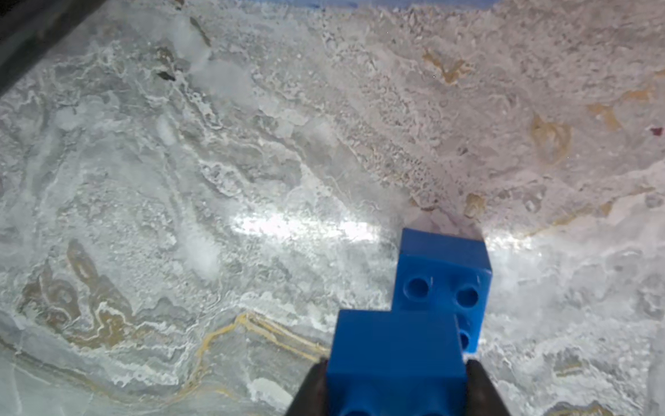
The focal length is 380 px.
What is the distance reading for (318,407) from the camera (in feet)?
0.283

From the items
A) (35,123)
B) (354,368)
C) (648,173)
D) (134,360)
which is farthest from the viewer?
(134,360)

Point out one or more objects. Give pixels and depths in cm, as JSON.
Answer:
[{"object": "gripped blue brick", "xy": [397, 387], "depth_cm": 8.9}, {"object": "loose blue brick", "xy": [440, 286], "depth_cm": 13.0}]

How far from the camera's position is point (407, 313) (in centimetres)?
10.4

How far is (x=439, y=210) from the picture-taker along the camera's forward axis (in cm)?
14.0

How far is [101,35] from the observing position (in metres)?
0.148

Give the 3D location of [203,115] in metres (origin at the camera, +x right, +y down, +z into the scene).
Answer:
(-0.047, -0.033, 0.150)

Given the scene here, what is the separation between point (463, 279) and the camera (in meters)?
0.128

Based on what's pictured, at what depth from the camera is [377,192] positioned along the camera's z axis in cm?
14.4

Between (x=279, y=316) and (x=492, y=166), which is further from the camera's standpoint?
(x=279, y=316)

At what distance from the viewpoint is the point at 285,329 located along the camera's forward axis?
17.5 cm

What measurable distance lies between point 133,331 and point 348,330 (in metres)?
0.132

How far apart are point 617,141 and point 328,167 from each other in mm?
102

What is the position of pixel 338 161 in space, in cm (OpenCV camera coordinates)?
(0.3, -1.7, 14.3)

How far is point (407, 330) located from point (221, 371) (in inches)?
4.75

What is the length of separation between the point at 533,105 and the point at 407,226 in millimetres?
61

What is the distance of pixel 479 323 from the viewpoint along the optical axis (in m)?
0.133

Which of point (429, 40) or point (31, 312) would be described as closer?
point (429, 40)
